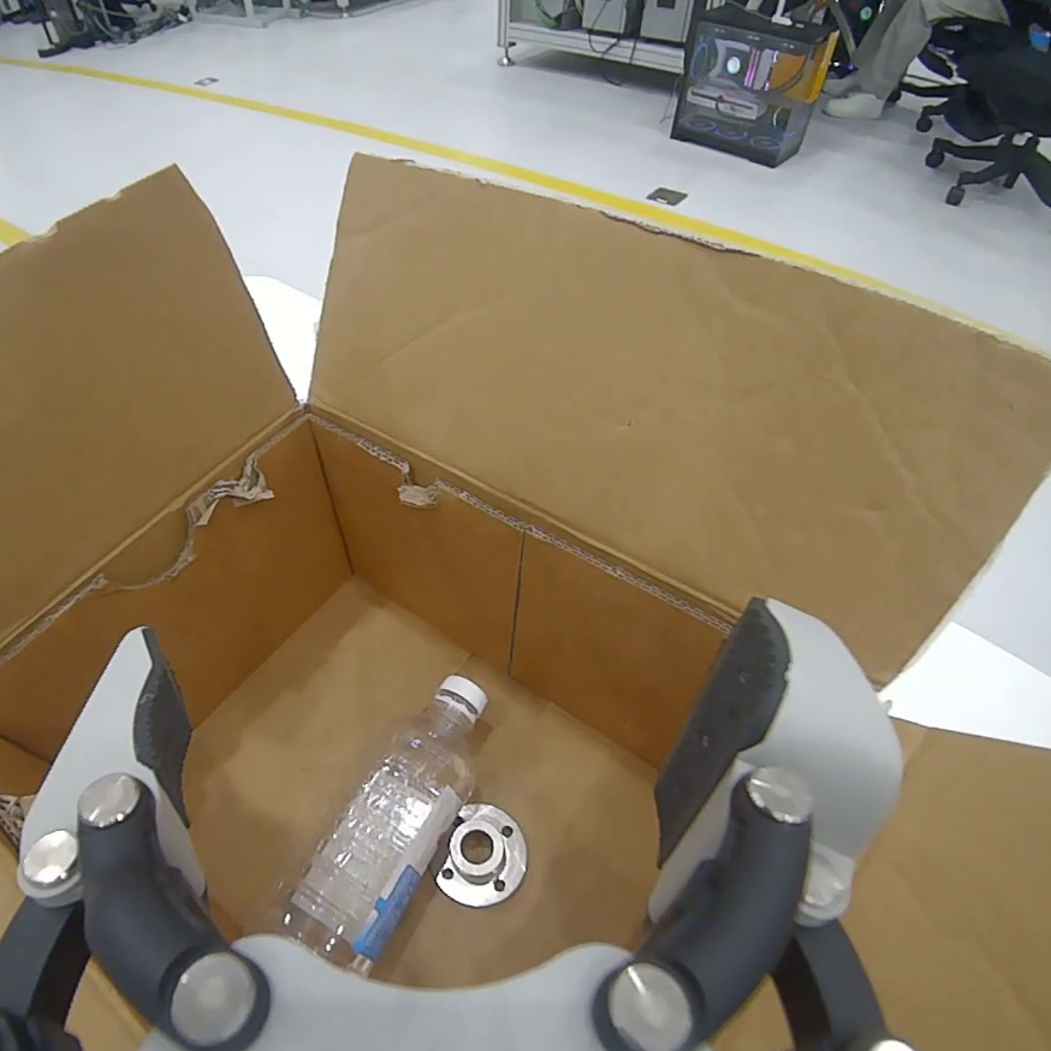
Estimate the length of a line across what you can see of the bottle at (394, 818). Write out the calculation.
True size: about 5.4 cm
Edge pixels: (353, 795), (438, 842)
Size in pixels = sqrt((438 - 353)^2 + (842 - 795)^2) = 97 px
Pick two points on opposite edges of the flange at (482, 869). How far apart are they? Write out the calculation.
True size: about 5.5 cm
Edge pixels: (468, 908), (505, 811)
Size in pixels = sqrt((505 - 468)^2 + (908 - 811)^2) = 104 px
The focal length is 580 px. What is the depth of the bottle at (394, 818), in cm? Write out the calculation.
Depth = focal length * true size / size in pixels = 580 * 5.4 / 97 = 32.3 cm
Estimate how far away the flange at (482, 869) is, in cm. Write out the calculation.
Depth = focal length * true size / size in pixels = 580 * 5.5 / 104 = 30.7 cm
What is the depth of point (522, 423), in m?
0.253
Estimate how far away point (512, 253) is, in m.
0.232
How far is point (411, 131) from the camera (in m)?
2.390
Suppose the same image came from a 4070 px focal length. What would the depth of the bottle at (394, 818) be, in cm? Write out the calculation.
Depth = focal length * true size / size in pixels = 4070 * 5.4 / 97 = 226.6 cm
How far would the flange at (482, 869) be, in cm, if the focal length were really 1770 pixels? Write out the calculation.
Depth = focal length * true size / size in pixels = 1770 * 5.5 / 104 = 93.6 cm
